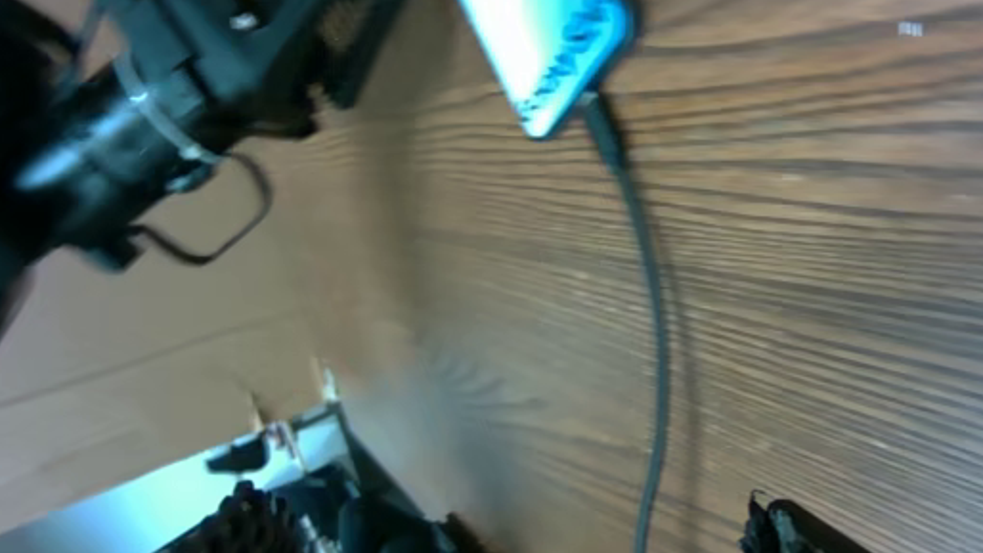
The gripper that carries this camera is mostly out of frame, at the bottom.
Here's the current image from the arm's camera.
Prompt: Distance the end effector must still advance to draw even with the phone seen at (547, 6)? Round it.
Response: approximately 6 in

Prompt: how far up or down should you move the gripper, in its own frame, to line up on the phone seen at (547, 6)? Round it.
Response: 3 in up

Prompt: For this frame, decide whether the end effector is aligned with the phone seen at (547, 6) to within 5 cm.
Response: no

